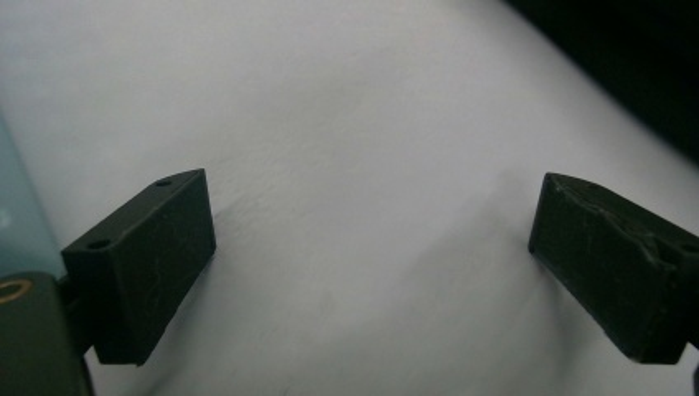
**Question:** Looking at this photo, what's the depth of point <190, 282>? Answer in millimetres.
**Answer:** ~80 millimetres

**Question:** Please determine how far apart point <648, 65> and point <272, 94> are. Answer in millimetres.
**Answer:** ~139 millimetres

**Question:** Does the camera see point <220, 251> from a shorter distance than point <272, 94>?
**Answer:** Yes

**Question:** Compute the depth of point <648, 65> in camera coordinates. Answer in millimetres.
**Answer:** ~133 millimetres

**Question:** Guess how far point <332, 93> is from the lens. Answer in millimetres.
**Answer:** ~123 millimetres

**Question:** Can you measure point <497, 190> to point <190, 282>? Answer in millimetres.
**Answer:** ~89 millimetres

**Question:** How far does the camera sit from point <497, 190>? Answer in millimetres.
**Answer:** ~109 millimetres

